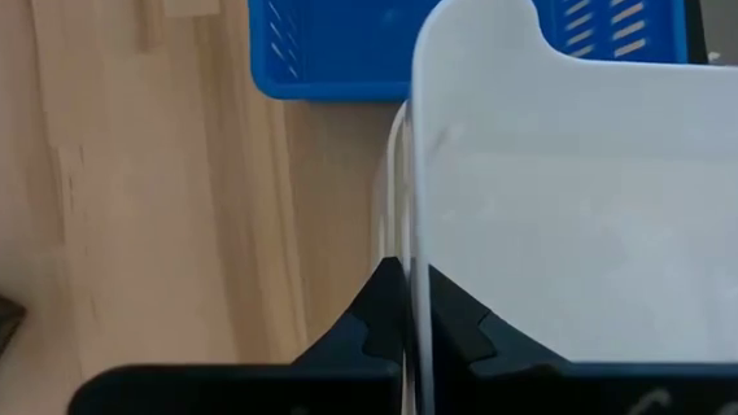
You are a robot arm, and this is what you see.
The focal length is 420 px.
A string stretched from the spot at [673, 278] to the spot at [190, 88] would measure 32.7 centimeters.
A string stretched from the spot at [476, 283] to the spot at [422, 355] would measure 8.0 centimeters.
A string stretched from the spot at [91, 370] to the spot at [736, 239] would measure 40.4 centimeters.
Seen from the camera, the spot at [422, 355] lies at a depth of 8.5 centimeters.
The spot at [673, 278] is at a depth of 17.5 centimeters.
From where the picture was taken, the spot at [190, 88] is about 32.4 centimeters away.
